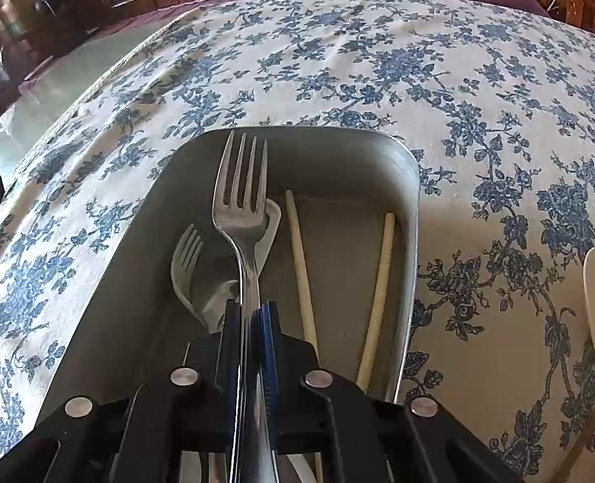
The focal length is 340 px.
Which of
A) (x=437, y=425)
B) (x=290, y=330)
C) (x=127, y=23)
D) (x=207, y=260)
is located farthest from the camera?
(x=127, y=23)

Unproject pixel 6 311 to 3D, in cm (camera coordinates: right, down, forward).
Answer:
(-22.5, 5.9, 18.9)

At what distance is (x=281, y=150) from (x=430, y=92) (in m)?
0.16

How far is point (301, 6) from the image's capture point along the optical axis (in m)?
0.43

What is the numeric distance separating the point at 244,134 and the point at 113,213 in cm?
13.0

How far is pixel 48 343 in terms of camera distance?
170 mm

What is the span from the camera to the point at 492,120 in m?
0.22

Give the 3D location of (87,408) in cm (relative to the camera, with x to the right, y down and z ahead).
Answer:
(-4.7, 4.0, 6.0)

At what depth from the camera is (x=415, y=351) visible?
0.14 m

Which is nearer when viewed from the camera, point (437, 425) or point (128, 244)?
point (437, 425)

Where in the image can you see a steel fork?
(244, 210)

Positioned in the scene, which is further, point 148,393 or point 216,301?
point 216,301

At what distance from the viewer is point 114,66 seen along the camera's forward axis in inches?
16.87

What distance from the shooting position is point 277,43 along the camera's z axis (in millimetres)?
357

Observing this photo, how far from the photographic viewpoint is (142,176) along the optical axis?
0.820 feet

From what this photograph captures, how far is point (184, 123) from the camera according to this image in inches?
11.18

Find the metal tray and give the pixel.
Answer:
(409, 188)

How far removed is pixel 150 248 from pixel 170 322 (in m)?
0.04

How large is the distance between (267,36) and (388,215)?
0.33 m
